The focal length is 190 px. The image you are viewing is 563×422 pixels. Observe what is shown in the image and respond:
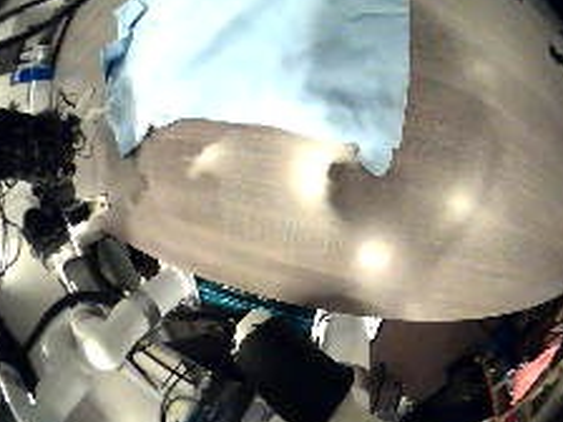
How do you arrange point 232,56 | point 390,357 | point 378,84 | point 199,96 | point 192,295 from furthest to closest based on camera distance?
1. point 390,357
2. point 192,295
3. point 199,96
4. point 232,56
5. point 378,84

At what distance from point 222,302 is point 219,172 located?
0.381m

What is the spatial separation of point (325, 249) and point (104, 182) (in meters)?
0.505

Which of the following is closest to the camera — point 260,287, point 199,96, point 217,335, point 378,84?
point 378,84

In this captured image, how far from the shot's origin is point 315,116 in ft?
0.625

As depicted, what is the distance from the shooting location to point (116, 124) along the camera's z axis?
271mm

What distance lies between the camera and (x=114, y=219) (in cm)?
37.0

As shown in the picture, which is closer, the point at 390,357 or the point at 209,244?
the point at 209,244

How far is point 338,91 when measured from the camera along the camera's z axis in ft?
0.580

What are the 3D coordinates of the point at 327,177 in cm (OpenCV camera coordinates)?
(5.2, -3.8, 20.9)

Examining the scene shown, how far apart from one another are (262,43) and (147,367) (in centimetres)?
542.8

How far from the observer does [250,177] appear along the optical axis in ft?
0.775

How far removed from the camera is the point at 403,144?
17.5 centimetres

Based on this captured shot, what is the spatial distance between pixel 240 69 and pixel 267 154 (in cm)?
11.1

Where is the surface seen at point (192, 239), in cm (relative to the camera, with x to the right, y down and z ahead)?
(-15.1, 4.9, 30.1)

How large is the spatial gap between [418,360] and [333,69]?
2081 mm

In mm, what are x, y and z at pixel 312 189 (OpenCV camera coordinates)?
(36, -25, 218)

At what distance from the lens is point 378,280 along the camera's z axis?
0.749ft

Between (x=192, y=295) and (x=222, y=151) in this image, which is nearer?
(x=222, y=151)

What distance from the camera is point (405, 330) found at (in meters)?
1.083

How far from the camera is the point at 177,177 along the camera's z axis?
270 mm

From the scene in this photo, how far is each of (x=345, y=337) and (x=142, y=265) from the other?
212.1 centimetres
